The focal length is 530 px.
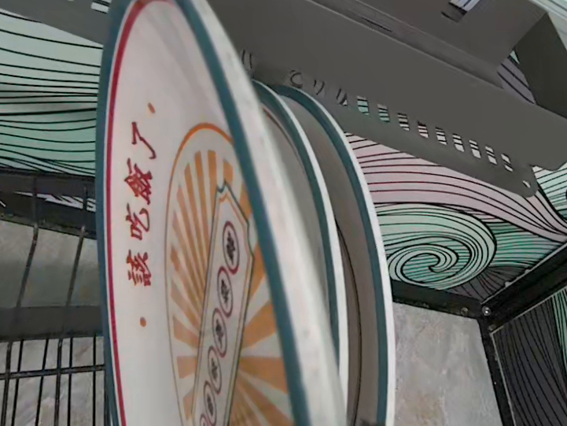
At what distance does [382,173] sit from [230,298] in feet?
1.413

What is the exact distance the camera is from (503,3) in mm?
349

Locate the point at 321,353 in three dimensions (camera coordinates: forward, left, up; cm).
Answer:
(7.5, -0.6, -1.8)

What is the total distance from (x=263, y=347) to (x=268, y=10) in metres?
0.138

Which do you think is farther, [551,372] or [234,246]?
[551,372]

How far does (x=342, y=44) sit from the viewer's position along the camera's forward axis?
0.765 ft

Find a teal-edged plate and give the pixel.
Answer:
(369,272)

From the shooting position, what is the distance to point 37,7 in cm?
21.6

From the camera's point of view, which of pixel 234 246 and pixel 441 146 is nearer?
pixel 234 246

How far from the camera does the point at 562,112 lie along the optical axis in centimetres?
32.4

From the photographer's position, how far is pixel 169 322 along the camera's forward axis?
19.7 centimetres

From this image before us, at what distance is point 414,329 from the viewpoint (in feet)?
2.280

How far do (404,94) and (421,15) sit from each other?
0.131 m

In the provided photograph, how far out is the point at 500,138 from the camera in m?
0.280

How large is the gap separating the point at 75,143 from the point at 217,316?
40.2 cm

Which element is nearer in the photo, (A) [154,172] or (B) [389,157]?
(A) [154,172]

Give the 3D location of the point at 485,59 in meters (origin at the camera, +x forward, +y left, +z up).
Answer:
(0.386, -0.157, 0.110)

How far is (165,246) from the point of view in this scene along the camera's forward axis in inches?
7.60

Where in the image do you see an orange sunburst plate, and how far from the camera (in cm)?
(204, 287), 16.9 cm
